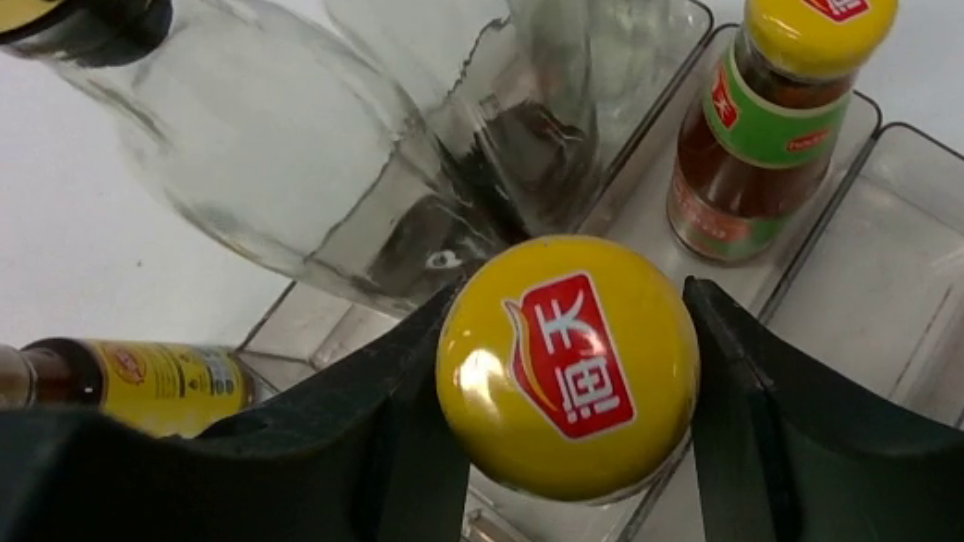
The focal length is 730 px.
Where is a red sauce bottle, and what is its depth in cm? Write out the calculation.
Location: (759, 135)
Opposite edges: (717, 68), (839, 126)
Apparent size = √((839 - 717)² + (126 - 68)²) = 135 px
Actual size ≈ 3.7 cm
Depth = focal length × actual size / apparent size = 730 × 3.7 / 135 = 20.0 cm
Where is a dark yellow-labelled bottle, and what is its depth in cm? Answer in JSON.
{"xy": [163, 387], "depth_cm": 26.5}
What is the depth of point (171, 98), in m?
0.128
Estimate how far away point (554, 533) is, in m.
0.303
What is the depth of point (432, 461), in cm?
10.2
